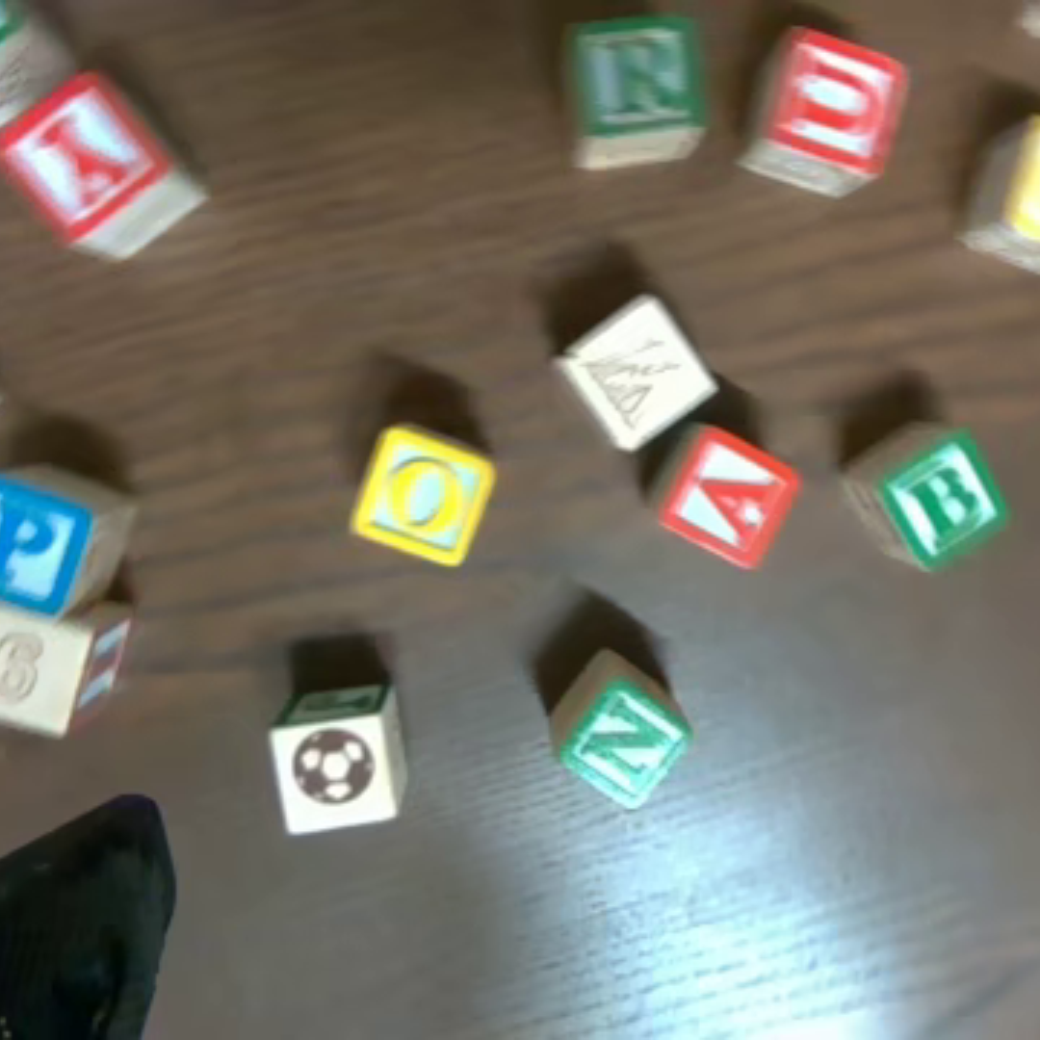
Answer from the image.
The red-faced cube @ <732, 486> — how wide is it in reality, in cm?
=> ~3.4 centimetres.
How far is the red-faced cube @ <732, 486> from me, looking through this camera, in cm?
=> ~25.2 centimetres.
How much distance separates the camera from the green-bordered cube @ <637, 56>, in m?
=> ~0.235 metres.
